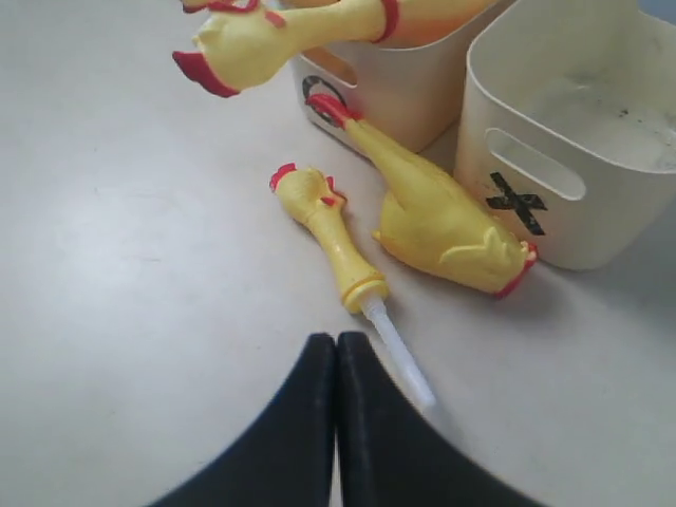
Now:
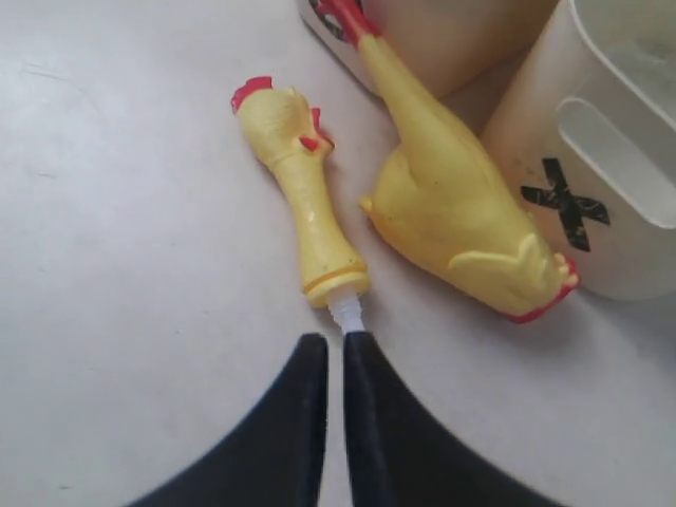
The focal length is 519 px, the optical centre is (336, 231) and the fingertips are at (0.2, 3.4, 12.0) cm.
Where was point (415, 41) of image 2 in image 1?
[386, 116]
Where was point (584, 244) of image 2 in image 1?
[539, 230]
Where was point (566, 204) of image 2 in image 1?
[517, 203]
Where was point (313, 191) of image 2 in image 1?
[336, 232]
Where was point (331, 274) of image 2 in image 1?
[357, 283]
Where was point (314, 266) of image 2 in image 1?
[345, 281]
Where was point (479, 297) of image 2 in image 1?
[469, 283]
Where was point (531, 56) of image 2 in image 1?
[463, 108]
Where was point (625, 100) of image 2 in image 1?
[517, 121]
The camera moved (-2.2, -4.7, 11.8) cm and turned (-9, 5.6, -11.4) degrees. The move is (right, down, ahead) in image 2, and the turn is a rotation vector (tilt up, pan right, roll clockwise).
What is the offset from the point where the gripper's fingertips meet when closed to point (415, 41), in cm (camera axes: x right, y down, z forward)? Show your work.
Match in image 1: (386, 116)
Lens distortion: small
Without the rotation = (386, 116) rotated by (9, -5.6, 11.4) degrees = (367, 36)
Parallax in x = 367 - 415 = -48 px
Pixels from centre = 367 - 336 = 31 px
Depth = (focal length · move right - pixels from centre · move ahead) / parallax = (519 · (-2.2) - 31 · 11.8) / (-48) = (-1141.8 - 365.8) / (-48) = -1507.6 / (-48) = 31.4 cm
Right of the camera = (x - centre x) · depth / focal length = (415 - 336) · 31.4 / 519 = 4.8 cm
Down from the camera = (y - centre y) · depth / focal length = (41 - 231) · 31.4 / 519 = -11.5 cm
From the fingertips = (right, down, depth) - fingertips = (4.8, -11.5, 31.4) - (0.2, 3.4, 12.0) = (4.6, -14.9, 19.4) cm
Between the fingers? no
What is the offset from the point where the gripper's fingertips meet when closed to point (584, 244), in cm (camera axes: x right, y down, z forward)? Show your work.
Match in image 1: (539, 230)
Lens distortion: small
Without the rotation = (539, 230) rotated by (9, -5.6, 11.4) degrees = (488, 184)
Parallax in x = 488 - 584 = -96 px
Pixels from centre = 488 - 336 = 152 px
Depth = (focal length · move right - pixels from centre · move ahead) / parallax = (519 · (-2.2) - 152 · 11.8) / (-96) = (-1141.8 - 1793.6) / (-96) = -2935.4 / (-96) = 30.6 cm
Right of the camera ≈ 14.4 cm
Down from the camera ≈ 0.8 cm
From the fingertips = (right, down, depth) - fingertips = (14.4, 0.8, 30.6) - (0.2, 3.4, 12.0) = (14.2, -2.6, 18.6) cm
Between the fingers? no
